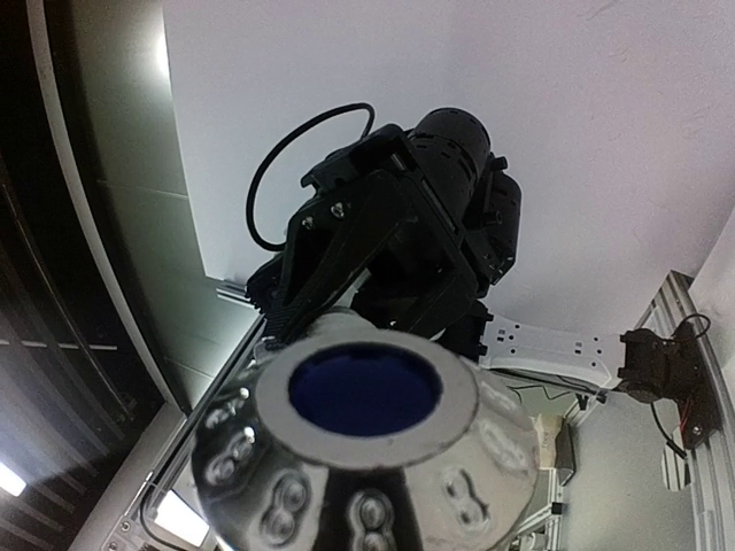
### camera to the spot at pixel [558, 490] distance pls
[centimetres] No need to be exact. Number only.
75

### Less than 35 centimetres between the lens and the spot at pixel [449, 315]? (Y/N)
Y

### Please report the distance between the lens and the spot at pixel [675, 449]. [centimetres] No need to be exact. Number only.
41

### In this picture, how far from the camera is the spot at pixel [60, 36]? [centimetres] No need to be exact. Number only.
100

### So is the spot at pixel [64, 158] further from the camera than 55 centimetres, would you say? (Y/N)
Y

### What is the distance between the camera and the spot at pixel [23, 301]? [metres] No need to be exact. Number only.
1.33

